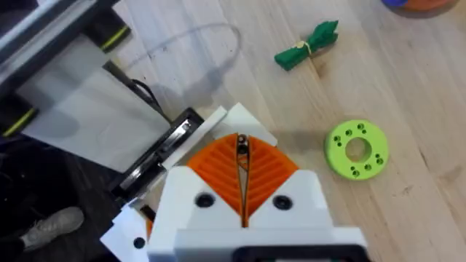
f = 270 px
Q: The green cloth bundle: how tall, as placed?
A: approximately 2.1 centimeters
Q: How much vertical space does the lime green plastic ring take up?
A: approximately 2.1 centimeters
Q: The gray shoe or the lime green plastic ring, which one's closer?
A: the lime green plastic ring
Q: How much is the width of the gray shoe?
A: approximately 9.9 centimeters
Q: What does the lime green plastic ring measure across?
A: approximately 9.2 centimeters
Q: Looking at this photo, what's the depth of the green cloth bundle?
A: approximately 40.0 centimeters
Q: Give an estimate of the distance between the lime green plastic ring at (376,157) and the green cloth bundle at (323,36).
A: approximately 19.8 centimeters
